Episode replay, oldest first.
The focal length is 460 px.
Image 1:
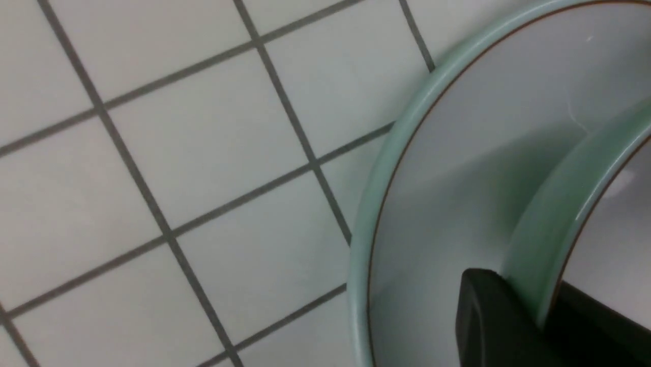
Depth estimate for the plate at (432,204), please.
Approx. 13.2 cm.
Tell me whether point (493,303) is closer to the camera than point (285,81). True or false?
True.
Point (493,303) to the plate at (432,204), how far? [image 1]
Approx. 3.9 cm.
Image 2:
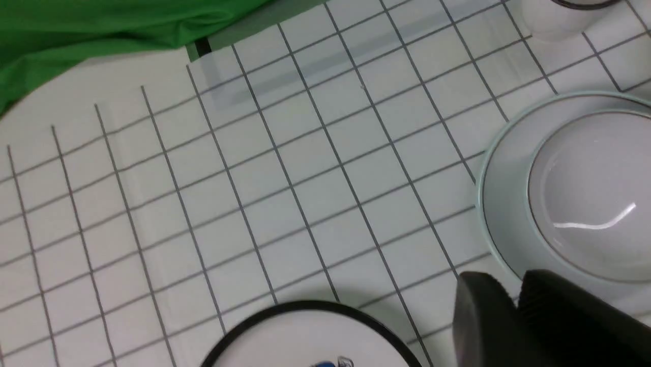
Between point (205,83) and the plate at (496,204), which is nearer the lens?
The plate at (496,204).
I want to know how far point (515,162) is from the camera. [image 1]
Approx. 13.8 cm.
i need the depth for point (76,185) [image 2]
Approx. 41.8 cm.
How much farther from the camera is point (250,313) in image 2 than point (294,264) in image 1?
24.1 cm.
